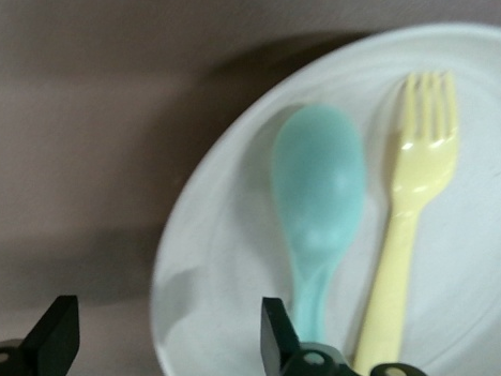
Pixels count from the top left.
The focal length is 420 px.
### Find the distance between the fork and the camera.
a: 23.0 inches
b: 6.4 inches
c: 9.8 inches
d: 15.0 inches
b

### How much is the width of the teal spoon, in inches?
1.1 inches

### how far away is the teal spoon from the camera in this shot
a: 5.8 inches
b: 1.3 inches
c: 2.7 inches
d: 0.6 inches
a

